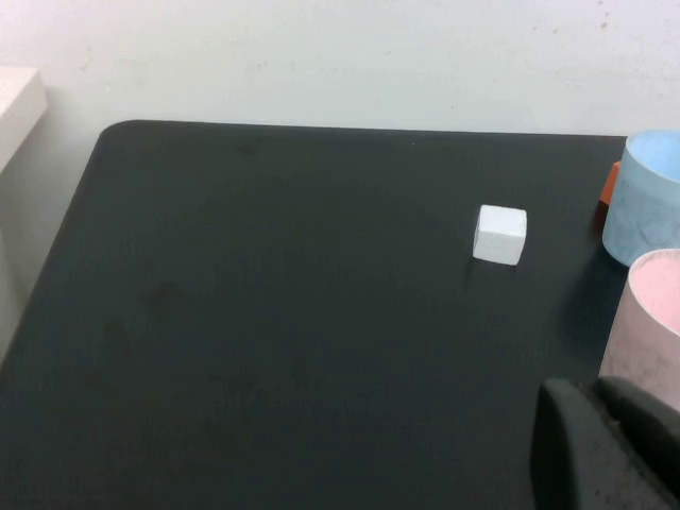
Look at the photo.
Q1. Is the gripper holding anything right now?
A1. No, the gripper doesn't appear to be holding anything.

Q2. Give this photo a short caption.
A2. Two cups and a white block on a black table

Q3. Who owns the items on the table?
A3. Can't tell from the photo.

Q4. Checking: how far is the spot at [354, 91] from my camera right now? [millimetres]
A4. About 623 mm

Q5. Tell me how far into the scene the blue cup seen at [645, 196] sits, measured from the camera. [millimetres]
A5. About 464 mm

